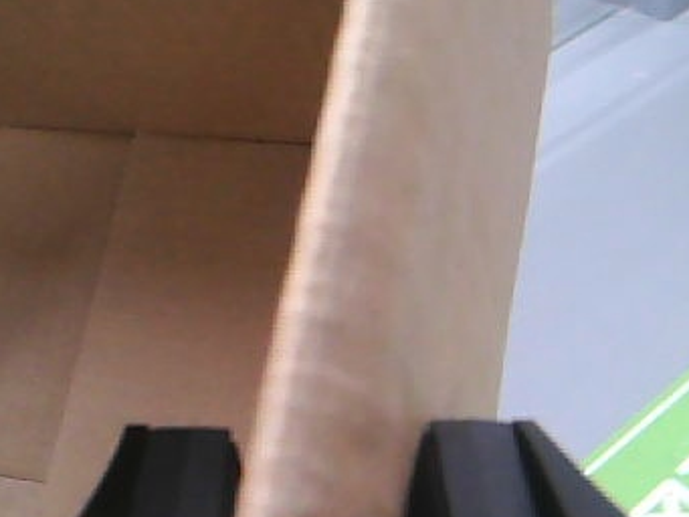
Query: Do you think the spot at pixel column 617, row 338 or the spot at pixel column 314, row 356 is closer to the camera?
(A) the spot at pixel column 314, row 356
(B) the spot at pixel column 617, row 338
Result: (A) the spot at pixel column 314, row 356
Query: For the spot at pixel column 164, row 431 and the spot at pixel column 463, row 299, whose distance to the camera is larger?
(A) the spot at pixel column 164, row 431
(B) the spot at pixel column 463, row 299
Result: (B) the spot at pixel column 463, row 299
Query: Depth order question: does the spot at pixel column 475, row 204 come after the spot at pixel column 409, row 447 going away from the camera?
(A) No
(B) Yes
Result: (B) Yes
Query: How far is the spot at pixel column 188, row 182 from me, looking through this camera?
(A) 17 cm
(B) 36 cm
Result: (B) 36 cm
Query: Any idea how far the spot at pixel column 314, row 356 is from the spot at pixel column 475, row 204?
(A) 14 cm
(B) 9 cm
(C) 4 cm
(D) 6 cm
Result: (D) 6 cm
